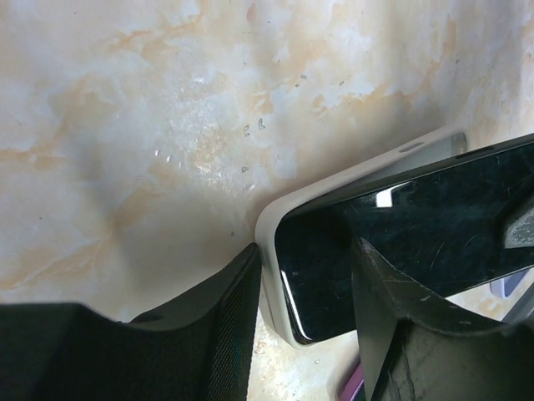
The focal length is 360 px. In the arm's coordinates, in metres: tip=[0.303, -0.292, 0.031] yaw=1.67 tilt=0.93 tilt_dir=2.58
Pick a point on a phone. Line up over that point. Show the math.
Phone: pixel (427, 212)
Spot straight below the gripper: (307, 247)
Error right in the picture ≈ 0.045 m
Error up in the picture ≈ 0.013 m
Picture right, in the arm's axes = (cos(yaw), sin(yaw)) = (cos(1.67), sin(1.67)) = (-0.099, 0.995)
Picture up, in the arm's axes = (-sin(yaw), cos(yaw)) = (-0.995, -0.099)
Move = error right × picture right + error up × picture up = 0.045 × (-0.099, 0.995) + 0.013 × (-0.995, -0.099) = (-0.017, 0.043) m
New position = tip + move = (0.303, -0.292) + (-0.017, 0.043) = (0.286, -0.249) m
Distance to move = √((-0.017)² + 0.043²) = 0.046 m
Lined up to begin with (within 0.02 m)? 0.046 ≥ 0.02, so no
